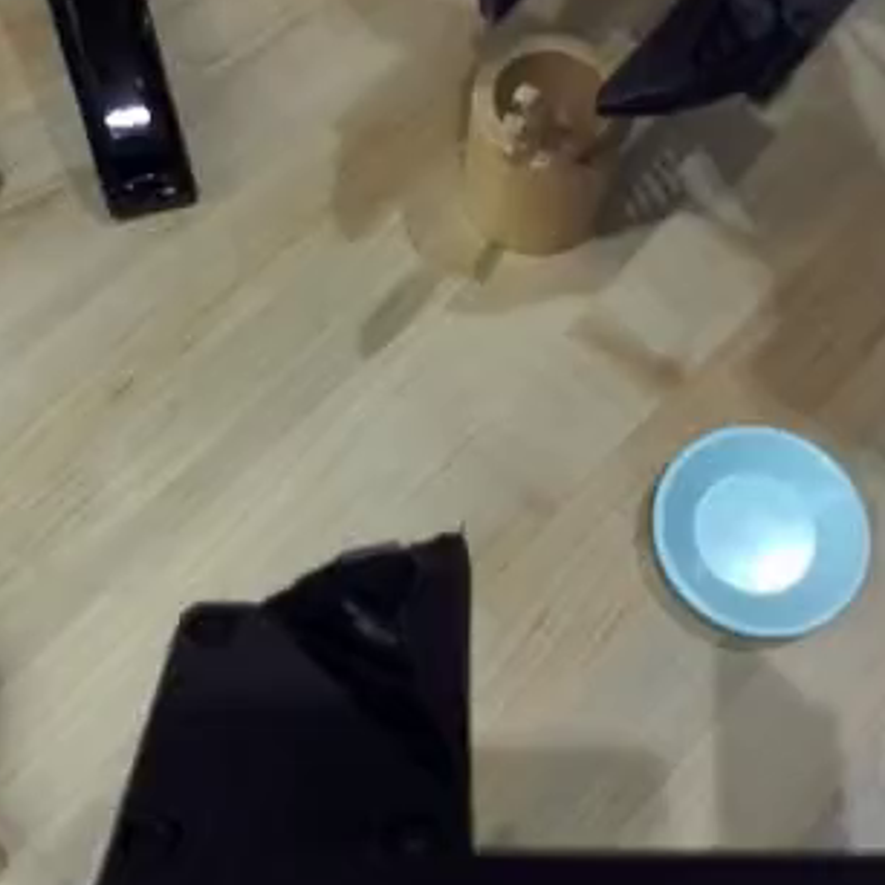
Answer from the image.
Q1. Find the true width of the light blue plate.
A1. 8 centimetres

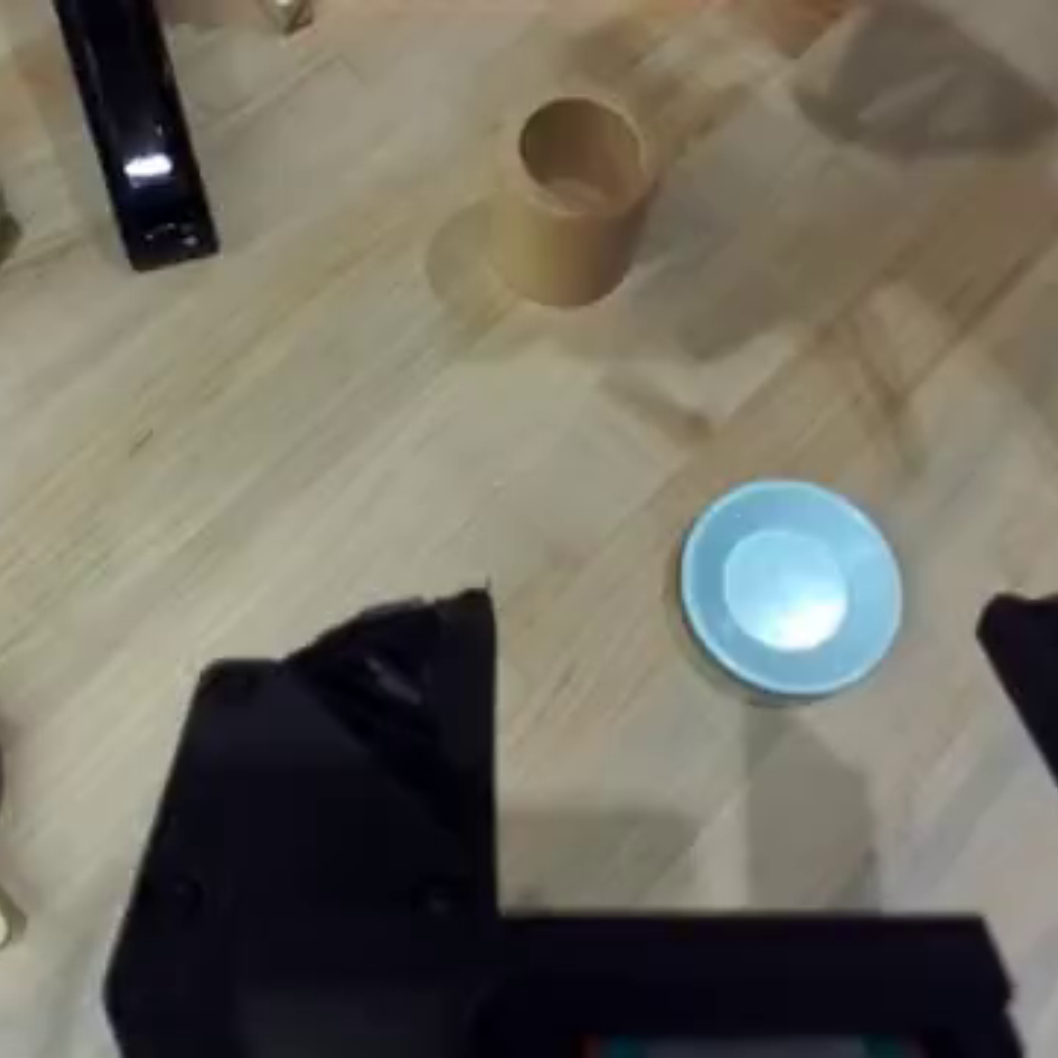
Q2. Find the true width of the tan container at (553, 204).
A2. 5 centimetres

